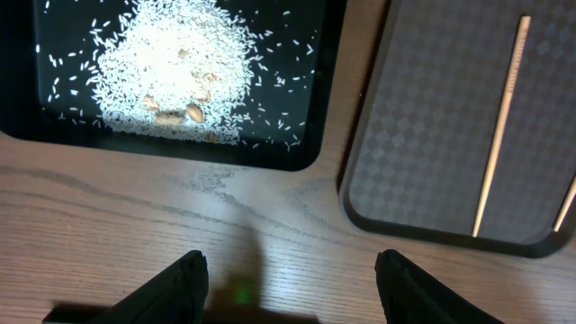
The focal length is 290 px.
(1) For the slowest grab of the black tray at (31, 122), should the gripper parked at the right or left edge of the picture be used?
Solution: Right
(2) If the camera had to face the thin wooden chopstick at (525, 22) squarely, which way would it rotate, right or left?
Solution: Right
